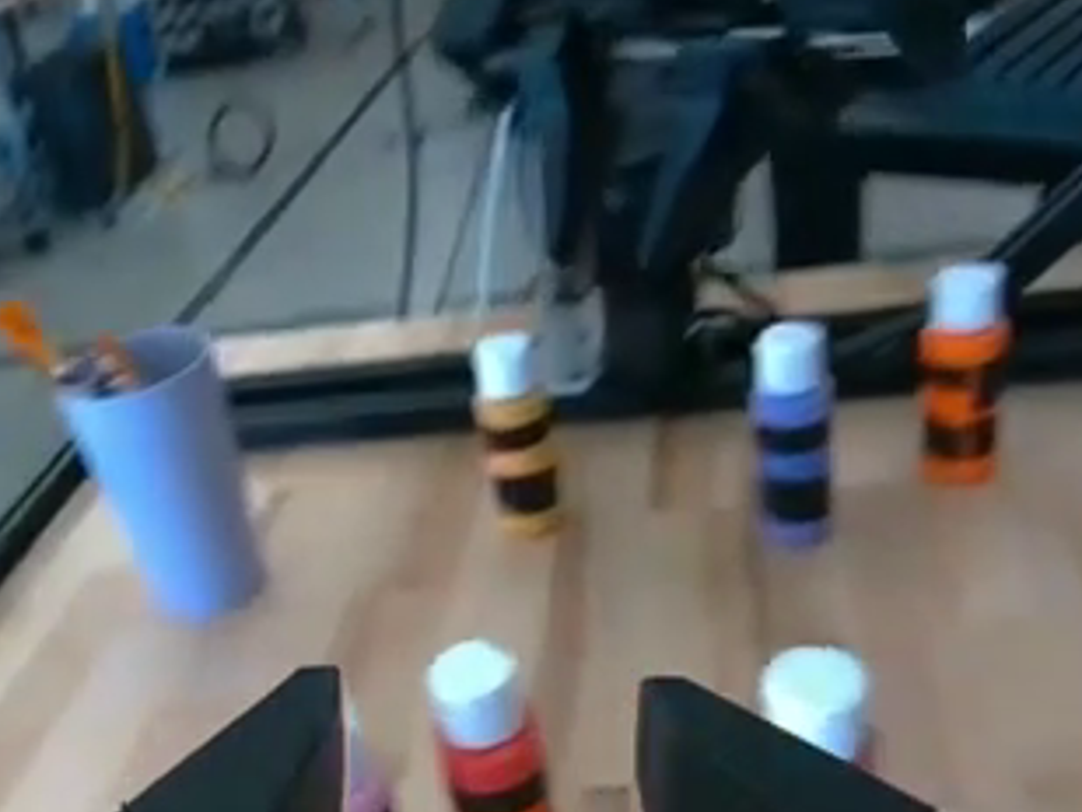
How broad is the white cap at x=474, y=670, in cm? around 2.5 cm
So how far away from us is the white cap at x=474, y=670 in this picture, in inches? around 13.5 in
